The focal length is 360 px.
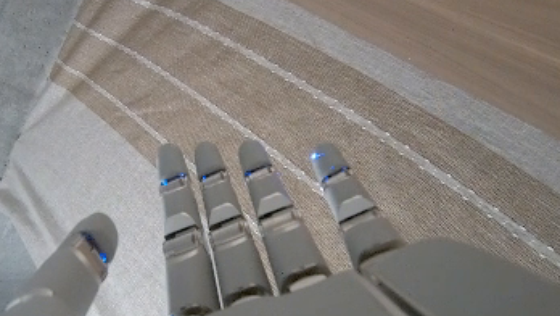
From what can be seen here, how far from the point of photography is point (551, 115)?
0.47 m

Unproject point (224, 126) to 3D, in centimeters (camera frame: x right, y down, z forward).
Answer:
(-10.6, -5.3, 66.9)

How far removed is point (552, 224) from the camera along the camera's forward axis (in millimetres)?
492

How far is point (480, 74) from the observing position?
48.1 centimetres

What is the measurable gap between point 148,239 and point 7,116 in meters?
0.63

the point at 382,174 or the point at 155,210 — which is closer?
the point at 382,174

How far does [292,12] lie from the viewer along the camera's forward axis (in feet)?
2.17

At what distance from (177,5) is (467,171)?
59.4 cm

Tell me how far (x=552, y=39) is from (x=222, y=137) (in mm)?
438

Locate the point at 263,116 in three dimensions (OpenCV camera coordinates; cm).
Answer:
(-3.5, -6.3, 64.5)

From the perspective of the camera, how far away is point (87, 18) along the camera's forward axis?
89.2 centimetres

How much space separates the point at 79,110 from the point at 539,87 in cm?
85.2

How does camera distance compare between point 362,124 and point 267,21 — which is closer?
point 362,124

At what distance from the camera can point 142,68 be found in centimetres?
78.0

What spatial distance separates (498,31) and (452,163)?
18.8 centimetres

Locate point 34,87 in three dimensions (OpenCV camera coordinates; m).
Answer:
(-0.710, -0.199, 0.927)

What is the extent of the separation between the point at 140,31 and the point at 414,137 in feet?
1.97

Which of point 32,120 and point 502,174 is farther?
point 32,120

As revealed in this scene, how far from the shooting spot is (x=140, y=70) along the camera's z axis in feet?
2.56

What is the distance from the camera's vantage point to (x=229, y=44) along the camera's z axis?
70.0cm

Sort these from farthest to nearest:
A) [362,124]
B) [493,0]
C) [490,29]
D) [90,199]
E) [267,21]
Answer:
[90,199] → [267,21] → [362,124] → [490,29] → [493,0]

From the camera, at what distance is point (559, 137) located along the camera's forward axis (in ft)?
1.64

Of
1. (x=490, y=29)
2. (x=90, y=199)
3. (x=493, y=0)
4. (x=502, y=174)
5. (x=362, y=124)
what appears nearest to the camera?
(x=493, y=0)
